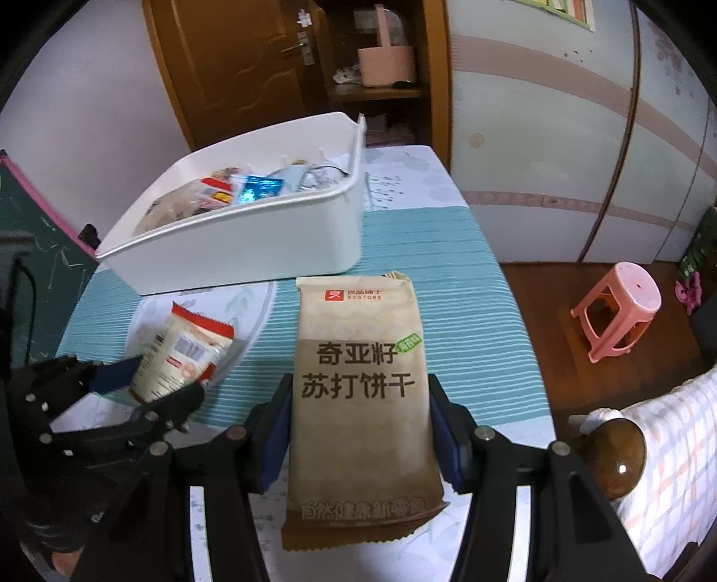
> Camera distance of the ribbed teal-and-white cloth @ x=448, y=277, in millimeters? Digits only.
216
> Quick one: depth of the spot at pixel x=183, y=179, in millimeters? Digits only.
349
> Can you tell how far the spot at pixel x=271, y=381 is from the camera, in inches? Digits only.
7.2
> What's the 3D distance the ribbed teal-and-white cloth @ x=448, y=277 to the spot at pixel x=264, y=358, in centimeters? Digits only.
15.8
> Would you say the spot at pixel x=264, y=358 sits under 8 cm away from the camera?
no
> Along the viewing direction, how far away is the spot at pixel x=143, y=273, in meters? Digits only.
0.228
